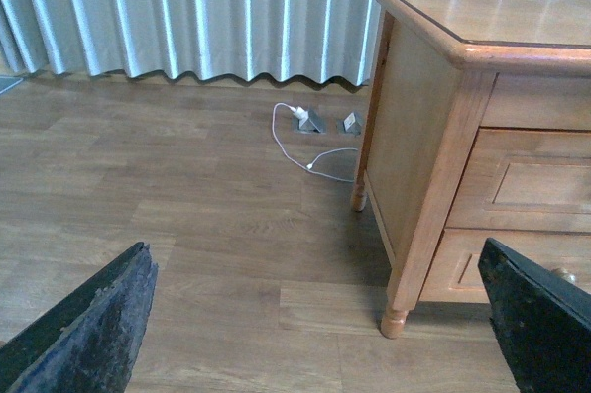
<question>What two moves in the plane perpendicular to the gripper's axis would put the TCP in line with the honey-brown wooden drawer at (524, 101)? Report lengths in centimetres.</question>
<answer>26.3 cm to the right, 7.0 cm down</answer>
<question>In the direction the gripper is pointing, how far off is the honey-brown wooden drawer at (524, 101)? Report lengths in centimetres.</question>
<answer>33.1 cm</answer>
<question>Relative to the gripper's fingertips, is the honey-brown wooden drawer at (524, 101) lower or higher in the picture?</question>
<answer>higher</answer>
